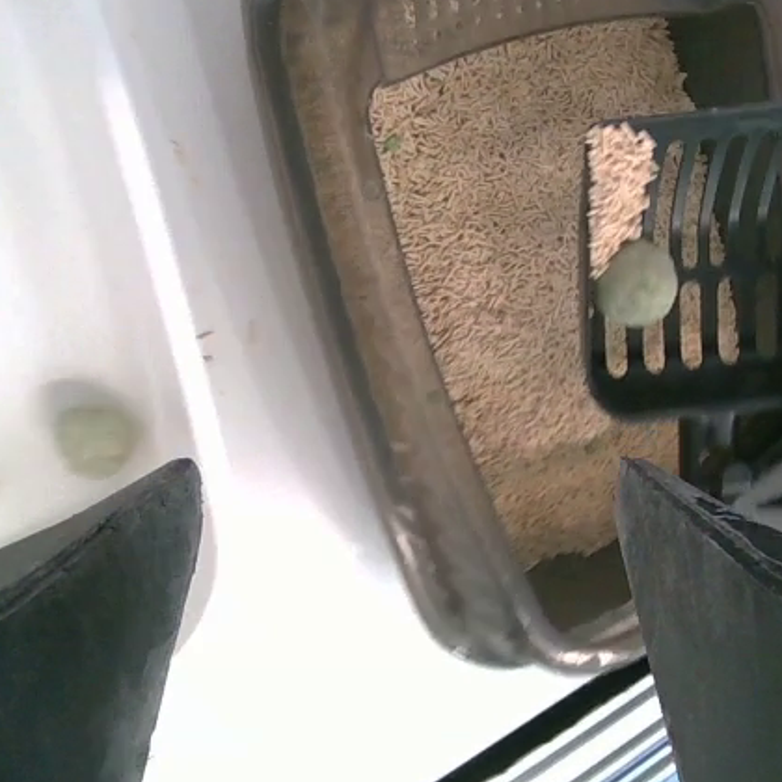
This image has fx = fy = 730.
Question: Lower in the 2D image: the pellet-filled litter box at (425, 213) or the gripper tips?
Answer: The gripper tips.

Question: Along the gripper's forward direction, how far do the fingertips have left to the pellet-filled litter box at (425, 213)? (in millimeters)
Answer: 193 mm forward.

